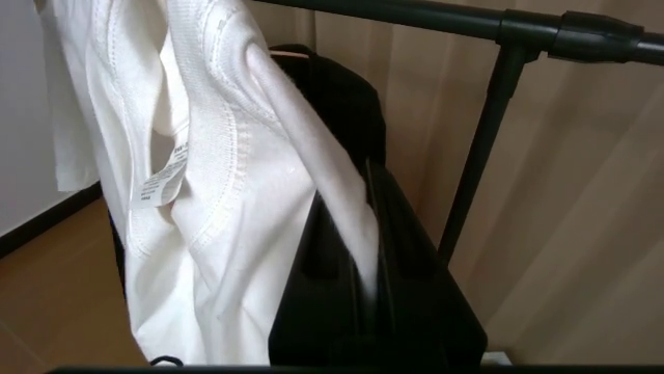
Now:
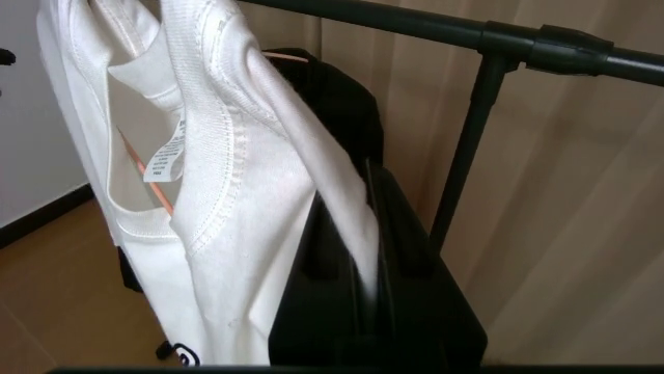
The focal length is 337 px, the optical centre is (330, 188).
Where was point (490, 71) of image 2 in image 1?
[509, 62]
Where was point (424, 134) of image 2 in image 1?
[423, 128]
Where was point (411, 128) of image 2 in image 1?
[409, 122]
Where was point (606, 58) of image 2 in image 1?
[637, 44]
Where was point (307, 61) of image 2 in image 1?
[308, 57]
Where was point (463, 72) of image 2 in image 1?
[462, 63]
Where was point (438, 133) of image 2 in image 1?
[437, 126]
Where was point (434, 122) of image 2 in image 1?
[433, 115]
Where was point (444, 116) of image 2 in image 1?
[443, 109]
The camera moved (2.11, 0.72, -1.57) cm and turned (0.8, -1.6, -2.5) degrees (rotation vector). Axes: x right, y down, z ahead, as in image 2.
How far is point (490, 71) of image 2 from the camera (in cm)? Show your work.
Match in image 1: (509, 62)
Lens distortion: small
Corrected for the turn = (509, 62) rotated by (-0.8, 1.6, 2.5) degrees = (526, 74)
Parallax in x = 526 − 490 = 36 px
Pixels from centre = 526 − 330 = 196 px
Depth = (focal length × move right − pixels from centre × move ahead) ÷ parallax = (337 × 2.11 − 196 × (-1.57)) ÷ 36 = (711.07 − (-307.72)) ÷ 36 = 1018.79 ÷ 36 = 28.3 cm
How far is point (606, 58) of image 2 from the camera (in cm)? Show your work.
Match in image 1: (637, 44)
Lens distortion: small
Corrected for the turn = (637, 44) rotated by (-0.8, 1.6, 2.5) degrees = (659, 60)
Parallax in x = 659 − 606 = 53 px
Pixels from centre = 659 − 330 = 329 px
Depth = (focal length × move right − pixels from centre × move ahead) ÷ parallax = (337 × 2.11 − 329 × (-1.57)) ÷ 53 = (711.07 − (-516.53)) ÷ 53 = 1227.6 ÷ 53 = 23.2 cm
